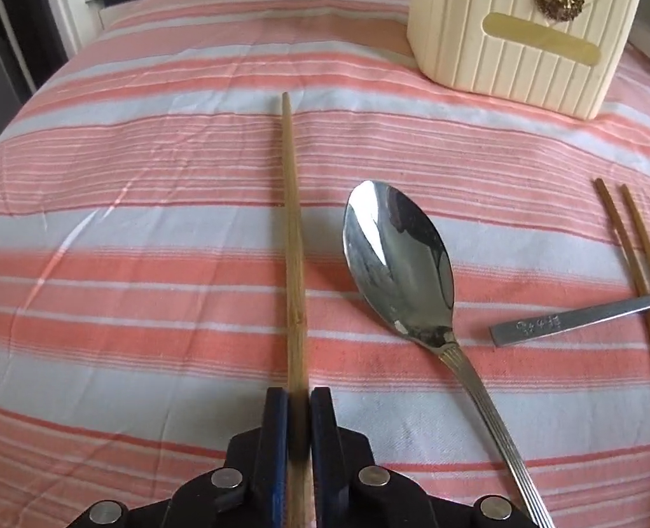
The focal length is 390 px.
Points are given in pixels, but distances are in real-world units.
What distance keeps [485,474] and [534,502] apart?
2.3 cm

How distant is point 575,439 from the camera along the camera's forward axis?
0.372 ft

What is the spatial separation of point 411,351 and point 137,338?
101 millimetres

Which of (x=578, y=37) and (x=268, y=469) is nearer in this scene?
(x=268, y=469)

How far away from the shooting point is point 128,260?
0.156 metres

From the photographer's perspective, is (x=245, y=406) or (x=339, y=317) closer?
(x=245, y=406)

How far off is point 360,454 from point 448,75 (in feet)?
0.846

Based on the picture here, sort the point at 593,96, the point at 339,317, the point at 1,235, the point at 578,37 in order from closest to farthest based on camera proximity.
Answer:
the point at 339,317
the point at 1,235
the point at 578,37
the point at 593,96

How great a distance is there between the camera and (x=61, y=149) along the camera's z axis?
0.688ft

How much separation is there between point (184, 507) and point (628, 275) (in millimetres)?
215

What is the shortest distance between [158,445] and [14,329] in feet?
0.299

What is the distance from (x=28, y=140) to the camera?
0.220 meters

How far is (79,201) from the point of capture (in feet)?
0.586

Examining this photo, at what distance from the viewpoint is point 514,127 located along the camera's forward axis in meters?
0.228

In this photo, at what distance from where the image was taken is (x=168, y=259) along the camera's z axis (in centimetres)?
15.6

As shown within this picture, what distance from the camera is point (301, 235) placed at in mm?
165

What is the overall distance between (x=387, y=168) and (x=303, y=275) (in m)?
0.077

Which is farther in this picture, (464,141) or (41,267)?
(464,141)

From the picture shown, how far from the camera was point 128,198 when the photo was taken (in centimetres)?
17.8

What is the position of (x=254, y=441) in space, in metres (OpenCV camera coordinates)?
(-0.017, 0.044, 0.090)

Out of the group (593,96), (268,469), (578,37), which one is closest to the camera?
(268,469)

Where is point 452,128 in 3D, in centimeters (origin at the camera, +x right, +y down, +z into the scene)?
(7.8, -8.3, 22.1)

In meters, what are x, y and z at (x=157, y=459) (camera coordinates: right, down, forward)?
(-0.054, 0.063, 0.107)
